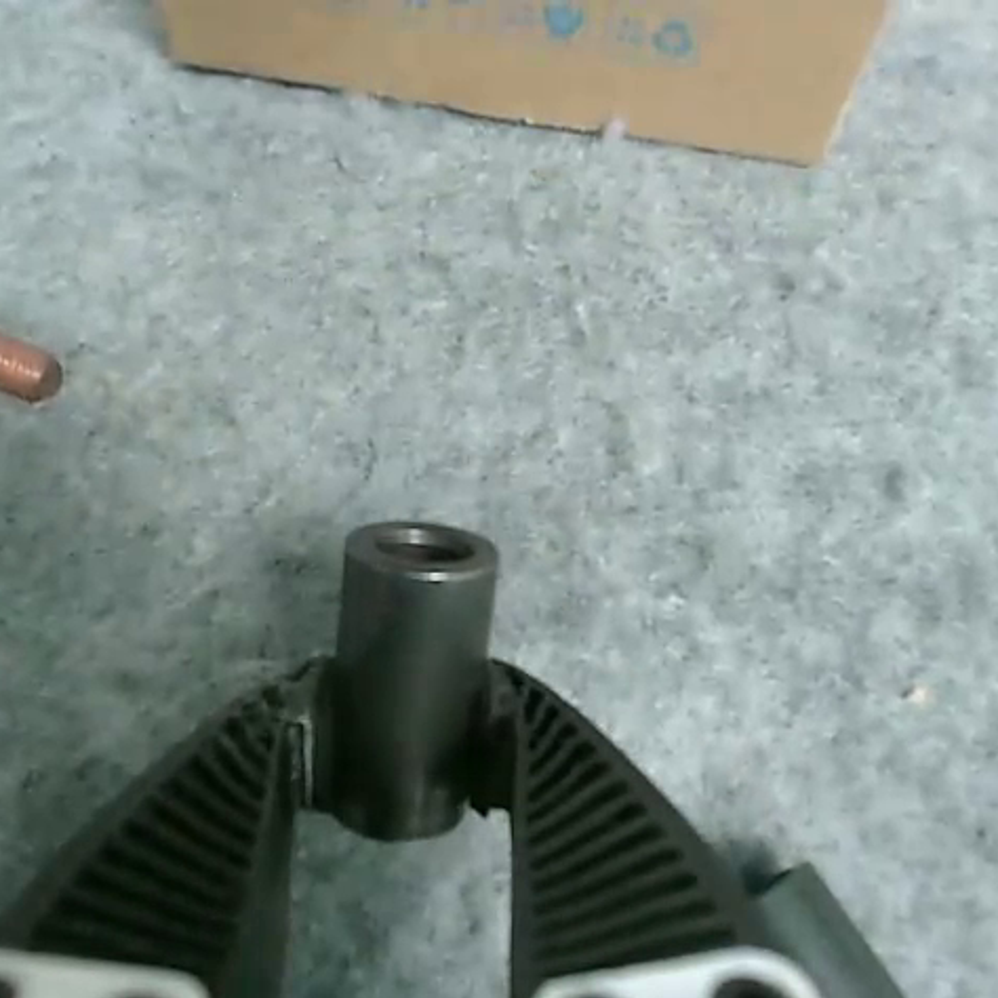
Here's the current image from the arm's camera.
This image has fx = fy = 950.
Need the dark sleeve's length. Measure in m.

0.039

how wide would u say the dark sleeve is
Measure in m.

0.018

what is distance of the dark sleeve to the camera
Measure in m.

0.109

